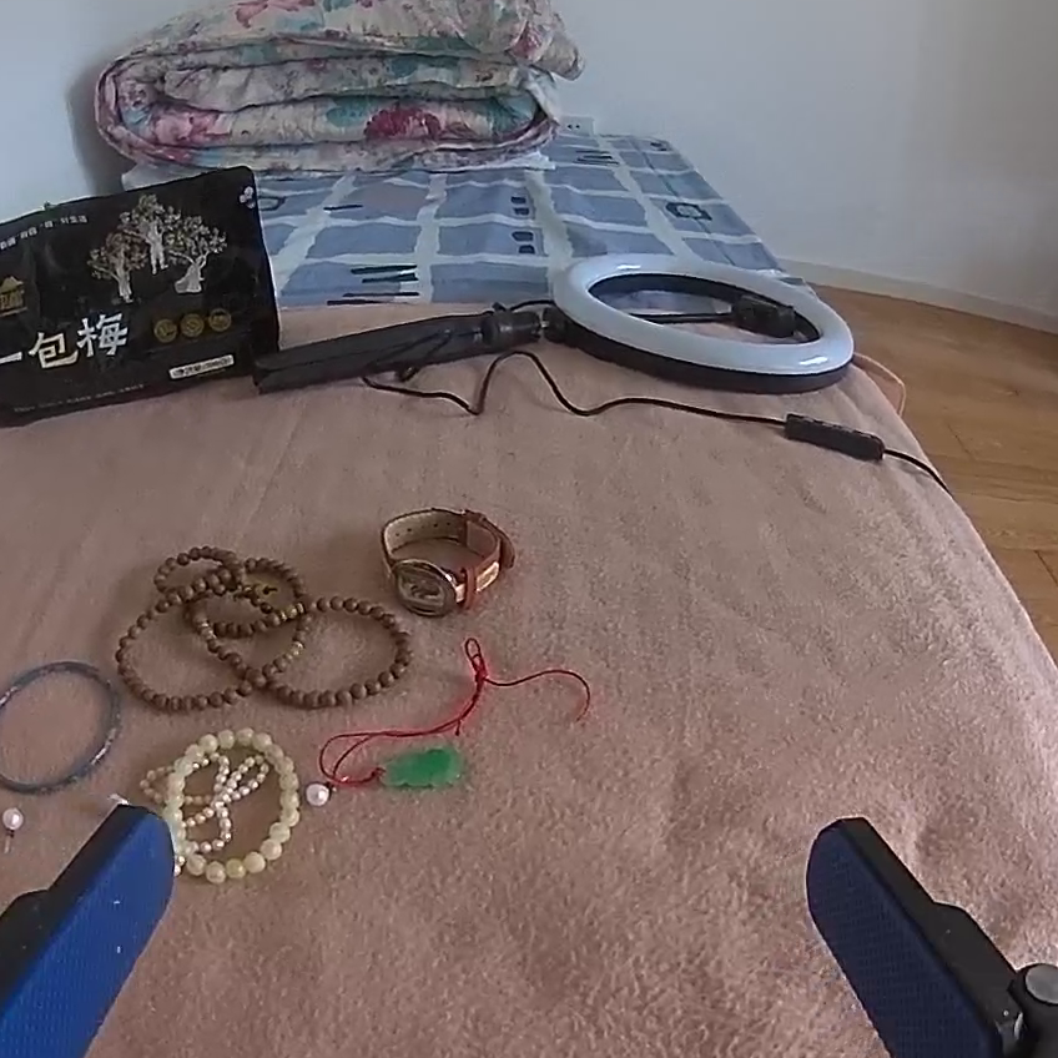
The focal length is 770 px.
1. Does the wristwatch need a smaller clear spot on the shelf than the black snack bag near (140, 293) before the robot sets it down?
yes
2. If a camera's view just spans the black snack bag near (140, 293), would the wristwatch at that same distance fit inside it too?
yes
3. To put the black snack bag near (140, 293) at the image centre by sliding the object itself, should it move left or right?
right
